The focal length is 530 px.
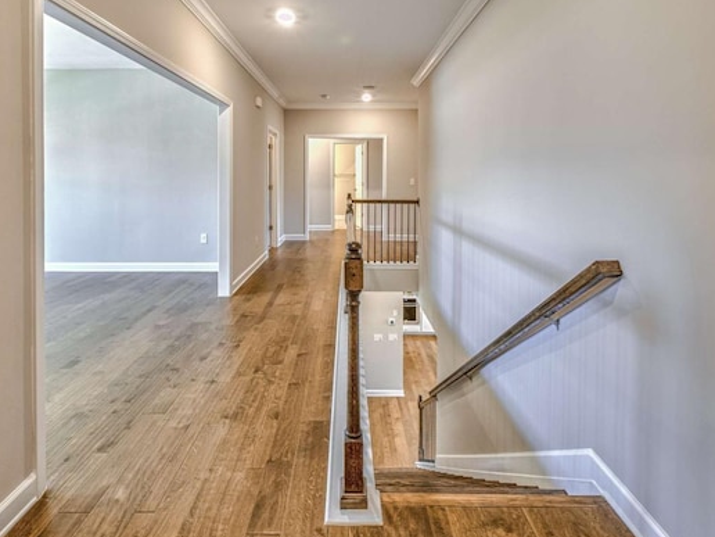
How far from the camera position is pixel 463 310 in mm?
4911

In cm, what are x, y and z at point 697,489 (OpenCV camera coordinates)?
(99, 64, 156)

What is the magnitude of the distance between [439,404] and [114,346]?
3.10 meters

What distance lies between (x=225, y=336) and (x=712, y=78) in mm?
3454

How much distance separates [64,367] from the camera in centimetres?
344

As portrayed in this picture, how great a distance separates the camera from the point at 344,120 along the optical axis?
9.90 meters

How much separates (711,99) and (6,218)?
2198 millimetres

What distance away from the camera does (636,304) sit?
6.20 ft

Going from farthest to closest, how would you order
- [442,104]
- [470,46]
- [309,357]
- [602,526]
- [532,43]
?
[442,104]
[470,46]
[309,357]
[532,43]
[602,526]

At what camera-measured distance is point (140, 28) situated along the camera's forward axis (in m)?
3.09

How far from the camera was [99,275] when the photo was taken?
683 cm

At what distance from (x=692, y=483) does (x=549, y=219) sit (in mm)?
1450

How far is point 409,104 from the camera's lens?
9.54 meters

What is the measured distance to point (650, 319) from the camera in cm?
180

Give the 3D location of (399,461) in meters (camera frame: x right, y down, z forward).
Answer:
(0.45, 2.06, 5.68)

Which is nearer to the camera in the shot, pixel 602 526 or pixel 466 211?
pixel 602 526

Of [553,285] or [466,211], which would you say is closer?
[553,285]

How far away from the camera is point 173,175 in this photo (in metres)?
7.03

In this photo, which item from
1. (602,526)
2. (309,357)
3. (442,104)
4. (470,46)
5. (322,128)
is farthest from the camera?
(322,128)

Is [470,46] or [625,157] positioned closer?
[625,157]

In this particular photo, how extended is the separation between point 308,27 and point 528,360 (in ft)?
11.8

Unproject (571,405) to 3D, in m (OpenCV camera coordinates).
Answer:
(1.00, 0.64, 2.49)

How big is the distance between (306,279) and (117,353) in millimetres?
2929
